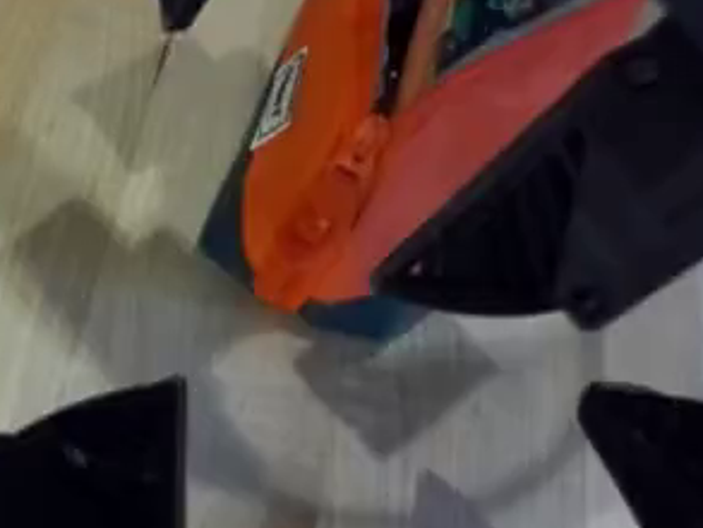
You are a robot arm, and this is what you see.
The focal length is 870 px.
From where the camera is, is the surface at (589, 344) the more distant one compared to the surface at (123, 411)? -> yes
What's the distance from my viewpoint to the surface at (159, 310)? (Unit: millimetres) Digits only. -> 304
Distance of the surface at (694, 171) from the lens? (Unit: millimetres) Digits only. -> 179
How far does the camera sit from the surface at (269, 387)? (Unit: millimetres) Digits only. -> 302
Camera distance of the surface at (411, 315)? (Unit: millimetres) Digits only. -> 322
